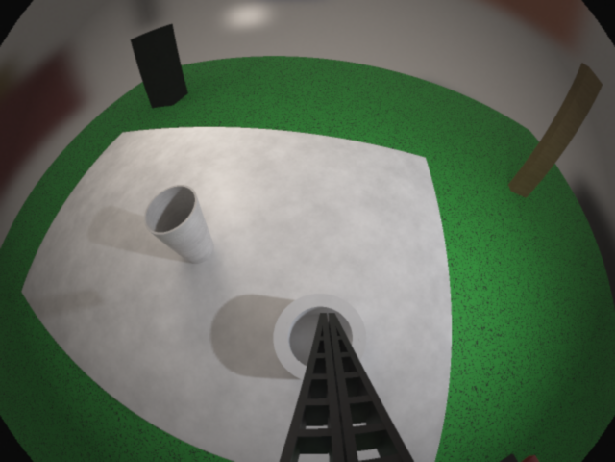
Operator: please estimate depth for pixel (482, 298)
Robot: 101 cm or so.
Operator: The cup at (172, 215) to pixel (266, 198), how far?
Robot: Around 17 cm.
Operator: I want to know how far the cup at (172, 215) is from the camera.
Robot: 30 cm, roughly.
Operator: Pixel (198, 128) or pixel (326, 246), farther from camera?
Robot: It would be pixel (198, 128).
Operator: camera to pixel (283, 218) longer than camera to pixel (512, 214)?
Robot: nope
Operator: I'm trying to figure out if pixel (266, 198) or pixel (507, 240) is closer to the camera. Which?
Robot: Pixel (266, 198) is nearer the lens.
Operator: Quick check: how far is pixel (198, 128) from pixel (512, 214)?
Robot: About 234 cm apart.
